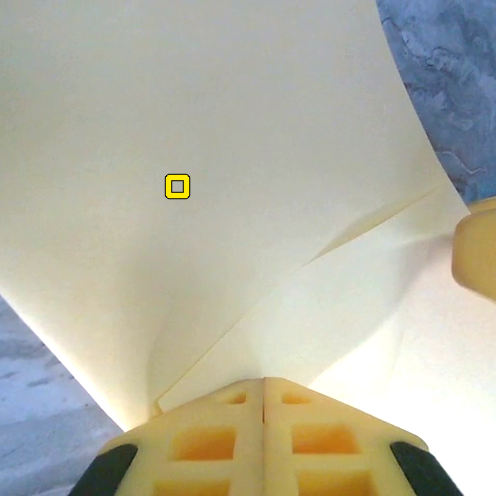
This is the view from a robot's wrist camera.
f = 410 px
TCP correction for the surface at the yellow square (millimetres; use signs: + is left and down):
15, -50
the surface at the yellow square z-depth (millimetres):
73
